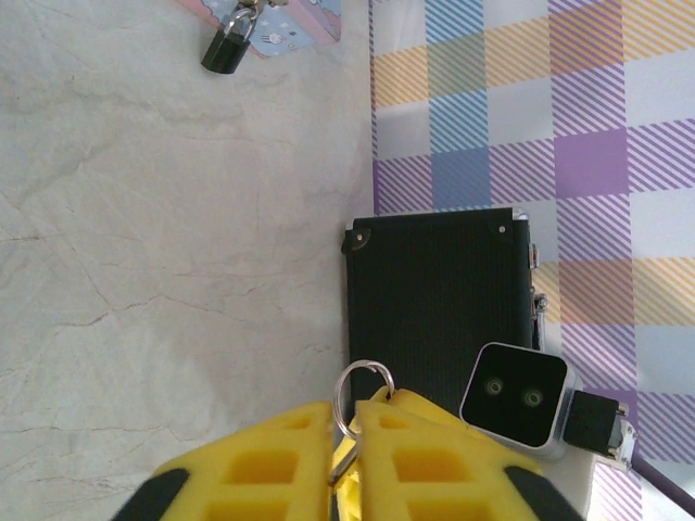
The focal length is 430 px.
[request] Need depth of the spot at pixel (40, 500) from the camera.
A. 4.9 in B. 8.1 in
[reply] B.
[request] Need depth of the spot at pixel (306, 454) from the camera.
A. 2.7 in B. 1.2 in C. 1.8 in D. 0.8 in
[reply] A.
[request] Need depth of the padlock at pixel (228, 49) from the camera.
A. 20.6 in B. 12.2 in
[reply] B.
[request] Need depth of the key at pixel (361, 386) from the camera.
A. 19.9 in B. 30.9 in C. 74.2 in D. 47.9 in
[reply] A.
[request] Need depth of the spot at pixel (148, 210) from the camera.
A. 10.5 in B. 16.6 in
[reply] A.
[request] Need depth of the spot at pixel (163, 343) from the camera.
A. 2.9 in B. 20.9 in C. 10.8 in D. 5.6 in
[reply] C.
